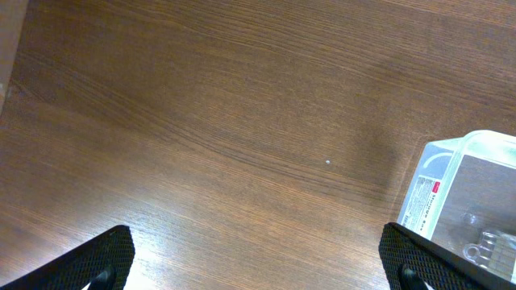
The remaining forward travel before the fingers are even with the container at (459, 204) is 20.0 centimetres.
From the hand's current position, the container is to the right.
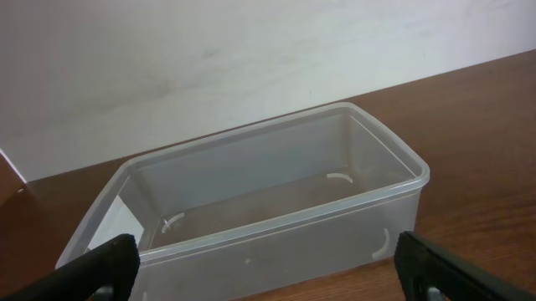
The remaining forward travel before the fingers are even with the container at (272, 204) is 23.3 centimetres.
